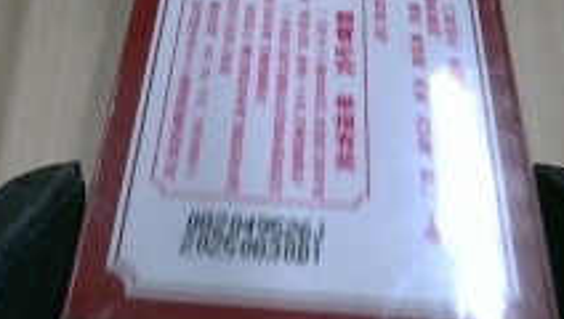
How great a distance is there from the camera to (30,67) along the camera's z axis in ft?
0.557

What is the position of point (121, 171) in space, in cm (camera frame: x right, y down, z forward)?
(-2.3, 0.2, 8.0)

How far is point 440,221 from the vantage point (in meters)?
0.083

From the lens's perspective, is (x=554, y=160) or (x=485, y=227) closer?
(x=485, y=227)

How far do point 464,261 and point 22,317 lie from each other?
0.058 metres

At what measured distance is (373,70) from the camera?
9.3cm

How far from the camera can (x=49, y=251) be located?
0.073 m

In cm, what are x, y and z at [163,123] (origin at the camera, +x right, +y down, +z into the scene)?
(-1.8, -0.5, 8.7)

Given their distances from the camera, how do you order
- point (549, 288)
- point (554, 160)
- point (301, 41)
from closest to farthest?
point (549, 288), point (301, 41), point (554, 160)

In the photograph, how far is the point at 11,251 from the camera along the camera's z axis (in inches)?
2.55

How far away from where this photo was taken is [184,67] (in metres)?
0.091

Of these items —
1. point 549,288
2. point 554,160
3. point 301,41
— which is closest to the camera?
point 549,288

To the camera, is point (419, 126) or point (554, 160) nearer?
point (419, 126)

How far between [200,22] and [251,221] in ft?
0.115

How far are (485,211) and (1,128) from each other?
0.136 metres

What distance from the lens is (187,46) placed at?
9.3 centimetres

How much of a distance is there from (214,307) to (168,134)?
27 millimetres

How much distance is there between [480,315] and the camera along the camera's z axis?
77mm

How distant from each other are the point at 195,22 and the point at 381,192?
0.041 metres

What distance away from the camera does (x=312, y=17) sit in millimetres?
96

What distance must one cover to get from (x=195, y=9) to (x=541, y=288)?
0.066 meters

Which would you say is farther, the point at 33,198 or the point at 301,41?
the point at 301,41

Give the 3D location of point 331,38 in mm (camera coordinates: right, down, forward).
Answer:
(8, -20, 95)
